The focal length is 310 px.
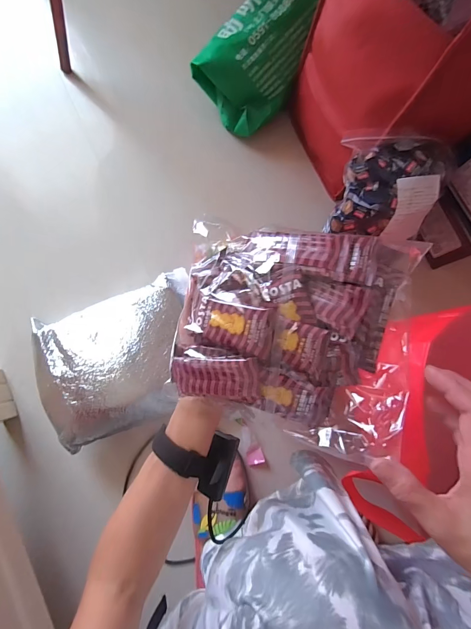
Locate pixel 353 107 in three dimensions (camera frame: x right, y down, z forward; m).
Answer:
(0.180, -0.317, 0.478)

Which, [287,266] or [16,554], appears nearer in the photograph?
[287,266]

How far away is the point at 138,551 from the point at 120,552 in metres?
0.017

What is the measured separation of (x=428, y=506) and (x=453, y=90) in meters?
0.492

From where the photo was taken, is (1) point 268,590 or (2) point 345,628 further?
(1) point 268,590

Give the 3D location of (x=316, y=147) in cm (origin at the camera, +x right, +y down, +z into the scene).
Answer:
(16.1, -33.2, 61.9)

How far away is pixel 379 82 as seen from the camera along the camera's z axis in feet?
1.399

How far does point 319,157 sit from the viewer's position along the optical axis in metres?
0.628

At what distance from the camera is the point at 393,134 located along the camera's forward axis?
467 mm

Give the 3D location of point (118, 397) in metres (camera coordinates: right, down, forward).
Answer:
(-0.195, 0.138, 0.519)

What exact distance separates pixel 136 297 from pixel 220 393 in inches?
13.81

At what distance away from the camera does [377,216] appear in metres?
0.512

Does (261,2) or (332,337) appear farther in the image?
(261,2)

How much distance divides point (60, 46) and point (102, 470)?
84.3 cm

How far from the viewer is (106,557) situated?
294 millimetres

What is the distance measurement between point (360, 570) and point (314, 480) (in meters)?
0.086

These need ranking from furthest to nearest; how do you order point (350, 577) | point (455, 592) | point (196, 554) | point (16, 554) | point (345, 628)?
point (196, 554) > point (16, 554) > point (455, 592) > point (350, 577) > point (345, 628)

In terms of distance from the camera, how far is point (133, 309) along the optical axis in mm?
571

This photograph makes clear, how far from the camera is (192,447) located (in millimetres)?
337

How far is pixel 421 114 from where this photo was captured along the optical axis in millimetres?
439

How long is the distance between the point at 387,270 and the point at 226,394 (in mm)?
190

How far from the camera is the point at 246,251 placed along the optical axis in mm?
312

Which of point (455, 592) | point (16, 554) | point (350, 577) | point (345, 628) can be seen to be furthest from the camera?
point (16, 554)
